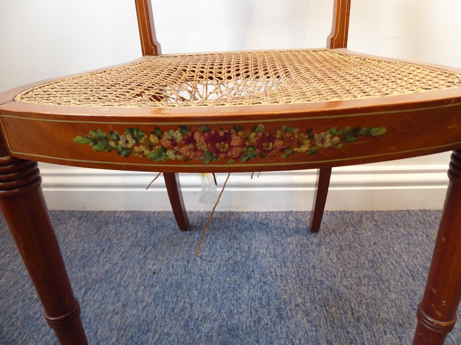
Give me the depth of the chair leg seen at column 319, row 198. I need it in inches.

35.1 in.

Give me the depth of the point at column 318, row 284. I need it in inches.

33.0 in.

Give me the depth of the point at column 448, row 247. I need it in inches.

22.4 in.

Give me the depth of the point at column 135, row 135. I need it in inches.

20.4 in.

Give me the depth of the point at column 420, row 114. I need it in inches.

19.9 in.

Give an estimate of the distance between the chair leg seen at column 319, row 198 and the point at column 448, row 247. I need it in inches.

13.3 in.

Between the point at column 420, row 114 and the point at column 318, row 284, how far is it? I need it in inches.

16.8 in.

